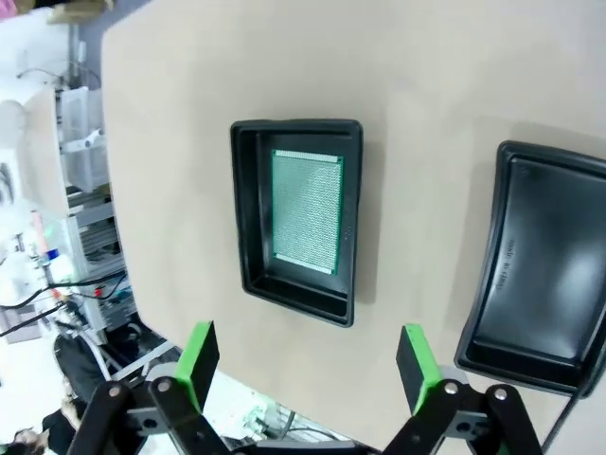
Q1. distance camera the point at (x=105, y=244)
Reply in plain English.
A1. It's 74.7 inches away.

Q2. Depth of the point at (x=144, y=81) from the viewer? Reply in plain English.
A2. Maybe 16.7 inches.

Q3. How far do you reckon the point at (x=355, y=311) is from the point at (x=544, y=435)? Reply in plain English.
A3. About 10.3 inches, straight-line.

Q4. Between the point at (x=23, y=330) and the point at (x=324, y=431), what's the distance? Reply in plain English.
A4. Approximately 103.2 inches.

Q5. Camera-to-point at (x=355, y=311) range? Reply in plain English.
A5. The point at (x=355, y=311) sits about 13.4 inches away.

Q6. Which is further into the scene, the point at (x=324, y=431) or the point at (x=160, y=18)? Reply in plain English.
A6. Farther: the point at (x=324, y=431)

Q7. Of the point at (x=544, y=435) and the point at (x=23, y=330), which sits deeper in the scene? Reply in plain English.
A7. It would be the point at (x=23, y=330).

